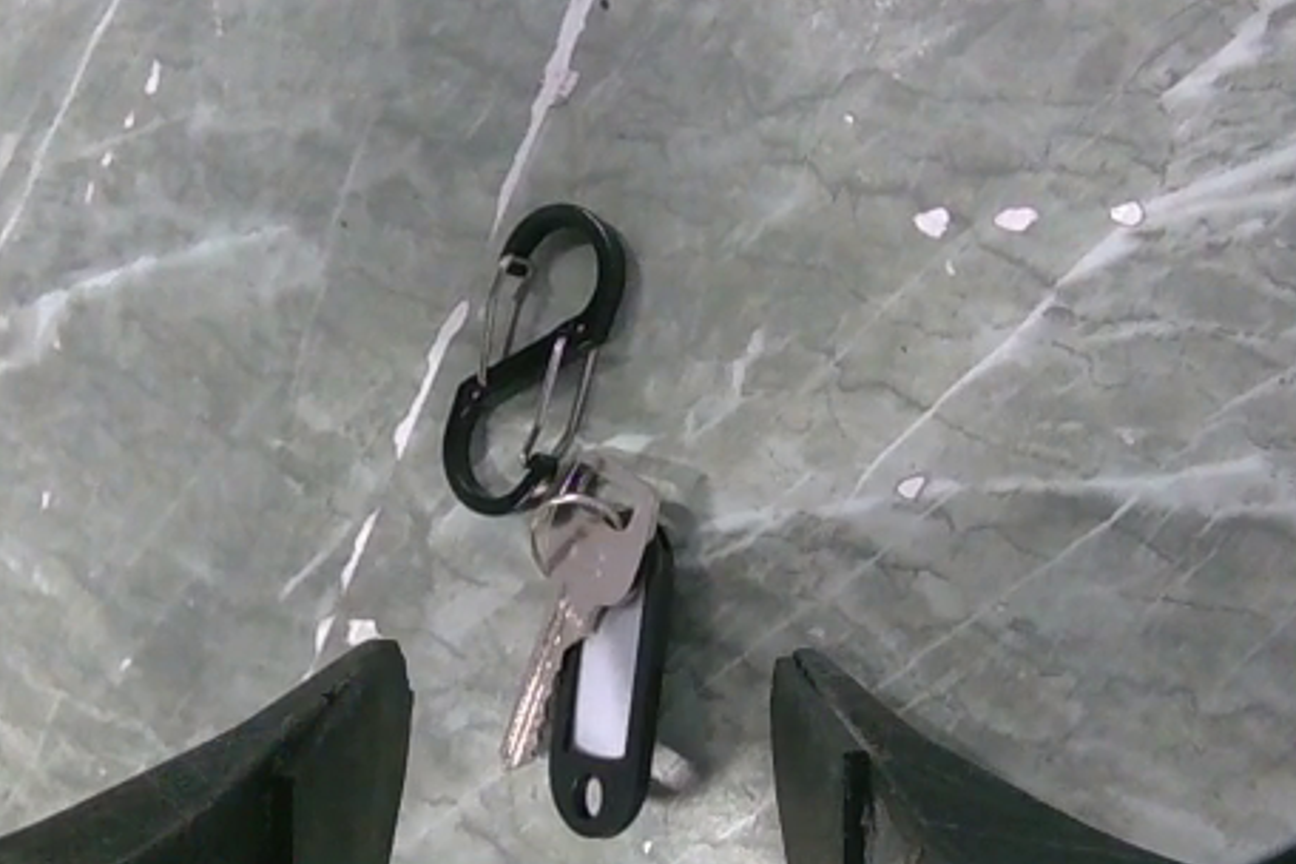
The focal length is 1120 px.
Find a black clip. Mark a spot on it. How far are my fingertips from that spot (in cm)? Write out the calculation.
Where the fingertips would meet: pixel (608, 655), depth ≈ 14.9 cm
Black clip: pixel (569, 345), depth ≈ 17.6 cm
Forward = object depth - fingertip depth = 17.6 - 14.9 = 2.7 cm
Right of the fingertips ≈ -0.7 cm
Down from the fingertips ≈ -4.6 cm
Distance = √(forward² + right² + down²) = √(2.7² + (-0.7)² + (-4.6)²) = 5.4 cm
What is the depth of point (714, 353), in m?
0.166
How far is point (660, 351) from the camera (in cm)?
17.1
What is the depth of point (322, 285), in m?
0.209
